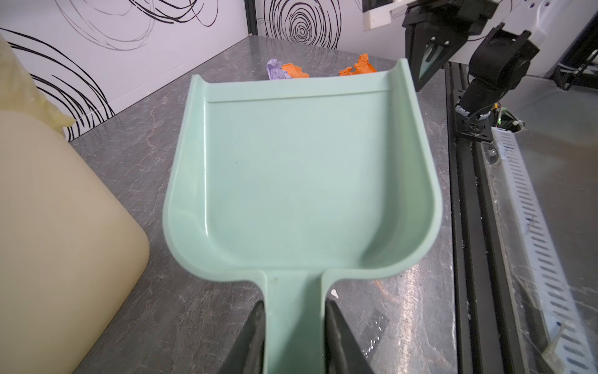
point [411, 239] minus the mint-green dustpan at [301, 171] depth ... -28 millimetres
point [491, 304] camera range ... 250 millimetres
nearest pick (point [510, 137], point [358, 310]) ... point [358, 310]
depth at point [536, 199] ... 345 millimetres
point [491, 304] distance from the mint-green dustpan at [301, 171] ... 294 millimetres
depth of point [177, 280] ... 262 millimetres
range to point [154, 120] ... 468 millimetres
